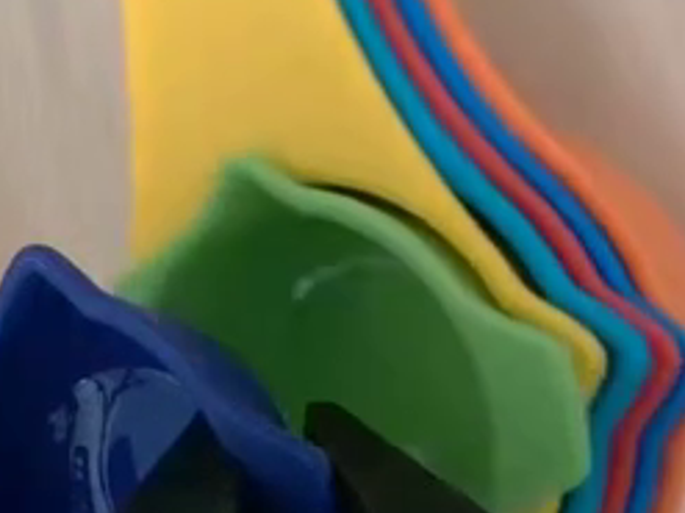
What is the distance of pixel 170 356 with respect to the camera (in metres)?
0.095

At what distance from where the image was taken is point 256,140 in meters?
0.116

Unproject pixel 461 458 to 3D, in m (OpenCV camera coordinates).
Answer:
(0.013, 0.024, 0.108)

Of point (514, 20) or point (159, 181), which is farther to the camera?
point (514, 20)

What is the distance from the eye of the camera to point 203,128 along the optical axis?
0.120 m

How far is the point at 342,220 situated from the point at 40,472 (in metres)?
0.050

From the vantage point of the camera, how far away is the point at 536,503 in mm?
104

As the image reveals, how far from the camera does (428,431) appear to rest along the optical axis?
11.0cm

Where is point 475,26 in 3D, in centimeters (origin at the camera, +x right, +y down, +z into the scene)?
(2.4, -4.3, 17.7)

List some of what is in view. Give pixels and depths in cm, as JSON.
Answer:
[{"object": "dark blue cup", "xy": [9, 461], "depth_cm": 10.9}, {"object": "yellow handle", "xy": [217, 31], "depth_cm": 11.8}]

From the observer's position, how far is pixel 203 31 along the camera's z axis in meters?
0.119

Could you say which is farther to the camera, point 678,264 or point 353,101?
point 678,264

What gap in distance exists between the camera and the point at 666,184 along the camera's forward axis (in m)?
0.164

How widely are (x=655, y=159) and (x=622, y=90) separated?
0.013m

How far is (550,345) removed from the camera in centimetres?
10.1

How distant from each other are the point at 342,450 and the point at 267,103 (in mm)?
46

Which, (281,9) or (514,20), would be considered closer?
(281,9)

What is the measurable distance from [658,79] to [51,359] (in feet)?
0.367
